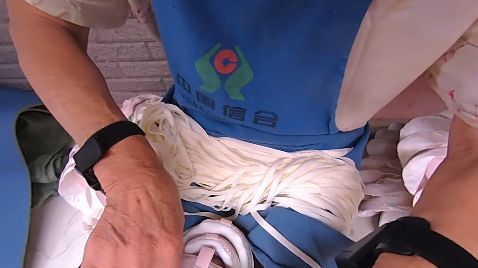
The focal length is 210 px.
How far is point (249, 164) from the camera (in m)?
0.275
